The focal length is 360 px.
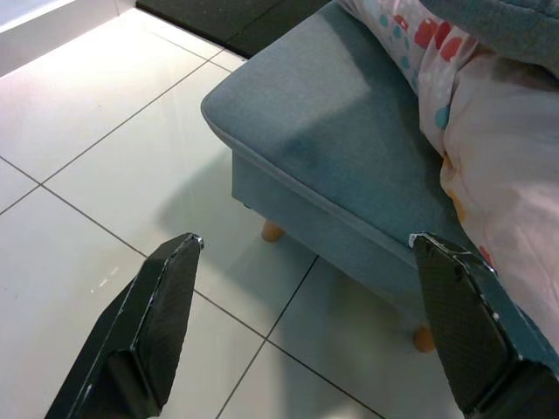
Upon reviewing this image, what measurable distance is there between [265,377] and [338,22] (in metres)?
0.573

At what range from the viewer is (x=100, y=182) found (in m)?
0.775

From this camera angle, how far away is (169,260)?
86mm

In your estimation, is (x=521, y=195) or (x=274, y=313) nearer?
(x=521, y=195)

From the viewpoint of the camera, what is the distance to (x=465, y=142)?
298 mm

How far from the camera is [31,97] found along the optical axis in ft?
2.850

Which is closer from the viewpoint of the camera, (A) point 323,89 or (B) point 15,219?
(A) point 323,89

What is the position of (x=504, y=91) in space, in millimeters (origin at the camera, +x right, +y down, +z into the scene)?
(169, -89, 273)

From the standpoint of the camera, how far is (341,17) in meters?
0.511

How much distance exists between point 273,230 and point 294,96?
35.8 cm

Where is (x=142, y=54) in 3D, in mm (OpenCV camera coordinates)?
(-398, -433, 1009)

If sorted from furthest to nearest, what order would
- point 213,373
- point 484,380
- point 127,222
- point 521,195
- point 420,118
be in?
point 127,222, point 213,373, point 420,118, point 521,195, point 484,380

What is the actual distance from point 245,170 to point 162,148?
411 millimetres

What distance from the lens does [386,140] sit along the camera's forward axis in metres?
0.401

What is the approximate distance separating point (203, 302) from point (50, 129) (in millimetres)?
557

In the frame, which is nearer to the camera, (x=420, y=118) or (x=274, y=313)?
(x=420, y=118)

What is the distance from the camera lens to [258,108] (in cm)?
41.8

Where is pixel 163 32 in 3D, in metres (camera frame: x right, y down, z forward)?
(-0.362, -0.528, 1.077)

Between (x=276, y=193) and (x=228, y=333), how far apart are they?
0.293m

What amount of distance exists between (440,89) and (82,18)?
106.5cm

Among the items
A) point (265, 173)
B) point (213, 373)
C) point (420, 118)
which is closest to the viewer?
point (420, 118)

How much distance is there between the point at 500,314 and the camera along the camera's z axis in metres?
0.072

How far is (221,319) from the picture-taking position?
2.135 feet
